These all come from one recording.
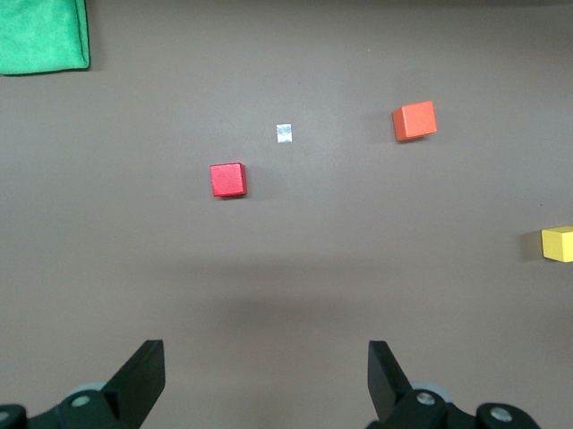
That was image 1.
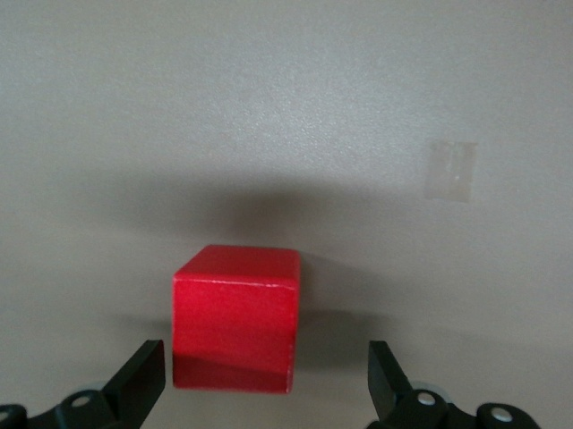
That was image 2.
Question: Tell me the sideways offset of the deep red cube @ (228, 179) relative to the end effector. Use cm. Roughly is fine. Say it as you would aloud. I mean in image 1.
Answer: eight centimetres left

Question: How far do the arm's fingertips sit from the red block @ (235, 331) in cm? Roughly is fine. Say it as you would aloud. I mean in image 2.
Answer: three centimetres

